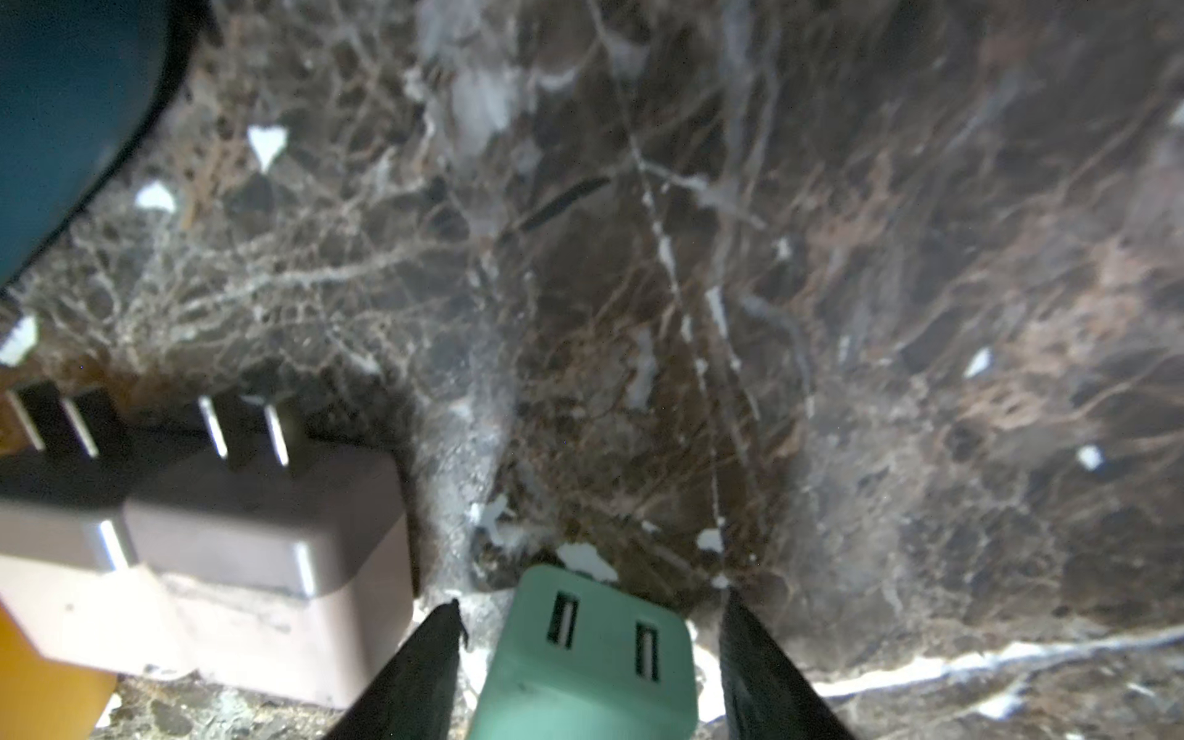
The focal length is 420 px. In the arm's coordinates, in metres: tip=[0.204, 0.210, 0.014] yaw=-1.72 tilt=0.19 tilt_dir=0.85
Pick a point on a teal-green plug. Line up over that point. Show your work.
Teal-green plug: pixel (590, 660)
Where the gripper would land: (588, 612)
Error right in the image ≈ 0.002 m
Error up in the image ≈ 0.005 m, ignoring height (the point only appears below the landing spot because of the viewpoint)
Image right, in the arm's axes = (cos(yaw), sin(yaw)) = (cos(-1.72), sin(-1.72)) = (-0.149, -0.989)
Image up, in the arm's axes = (-sin(yaw), cos(yaw)) = (0.989, -0.149)
Move = error right * image right + error up * image up = 0.002 * (-0.149, -0.989) + 0.005 * (0.989, -0.149) = (0.005, -0.003) m
Goal = tip + move = (0.204, 0.210) + (0.005, -0.003) = (0.209, 0.207) m
Distance to move = sqrt(0.005^2 + (-0.003)^2) = 0.006 m
Already lined up (within 0.02 m)? 0.006 < 0.02, so yes
